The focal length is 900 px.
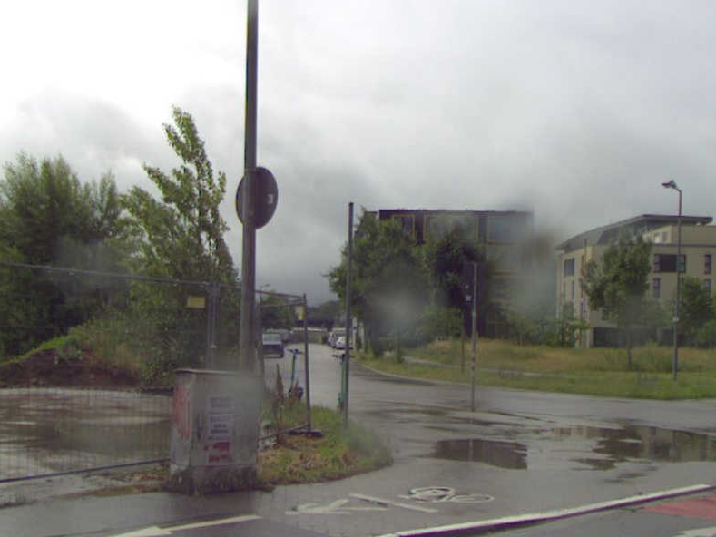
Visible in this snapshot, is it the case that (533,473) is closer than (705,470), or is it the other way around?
(533,473)

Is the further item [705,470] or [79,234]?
[79,234]

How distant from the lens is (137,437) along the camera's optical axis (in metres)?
8.79

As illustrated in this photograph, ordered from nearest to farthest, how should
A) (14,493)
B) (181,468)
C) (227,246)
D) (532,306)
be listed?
1. (14,493)
2. (181,468)
3. (227,246)
4. (532,306)

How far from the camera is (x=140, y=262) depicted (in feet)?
63.6

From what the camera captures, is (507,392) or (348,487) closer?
(348,487)

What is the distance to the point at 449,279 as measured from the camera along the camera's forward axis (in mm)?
36128

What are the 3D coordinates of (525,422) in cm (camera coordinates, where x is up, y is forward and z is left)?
(-278, 1708, -310)

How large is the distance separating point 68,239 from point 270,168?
2922cm

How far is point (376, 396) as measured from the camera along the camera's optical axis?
76.0 ft

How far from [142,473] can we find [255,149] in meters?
3.32

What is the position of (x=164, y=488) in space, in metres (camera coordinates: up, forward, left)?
(-1.91, 7.91, 1.75)

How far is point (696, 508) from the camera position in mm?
8464

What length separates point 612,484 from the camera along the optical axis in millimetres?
9557

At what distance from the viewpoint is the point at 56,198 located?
122 feet

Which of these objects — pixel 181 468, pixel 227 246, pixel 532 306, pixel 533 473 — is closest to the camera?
pixel 181 468

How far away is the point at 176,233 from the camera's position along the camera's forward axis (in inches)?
815

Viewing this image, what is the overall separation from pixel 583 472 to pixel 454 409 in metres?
8.75

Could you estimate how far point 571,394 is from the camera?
25.7 metres

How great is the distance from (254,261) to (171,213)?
12591mm

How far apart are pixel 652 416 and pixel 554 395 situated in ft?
17.2

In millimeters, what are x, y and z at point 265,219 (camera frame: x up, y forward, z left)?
(460, 8807, 919)

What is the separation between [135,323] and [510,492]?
1434 centimetres
